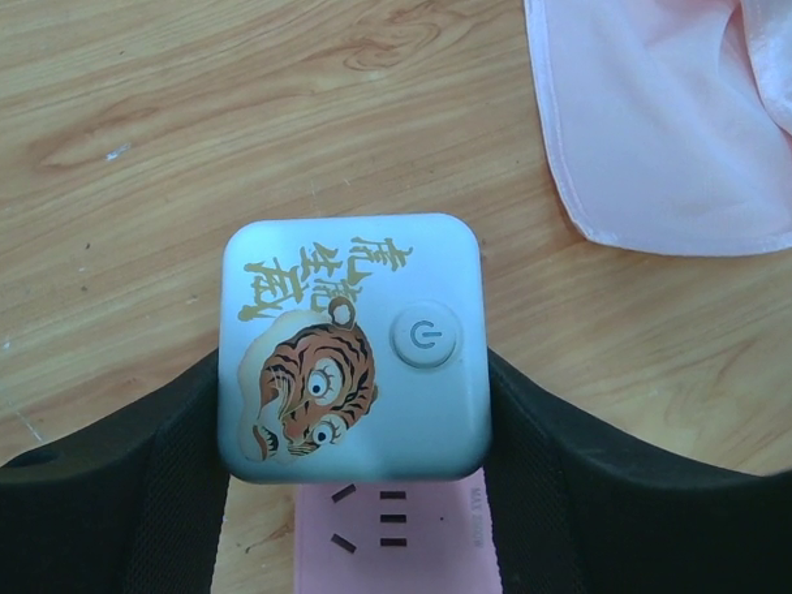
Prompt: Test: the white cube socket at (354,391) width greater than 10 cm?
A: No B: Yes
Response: A

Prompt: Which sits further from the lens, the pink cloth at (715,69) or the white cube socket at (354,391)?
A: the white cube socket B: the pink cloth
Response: B

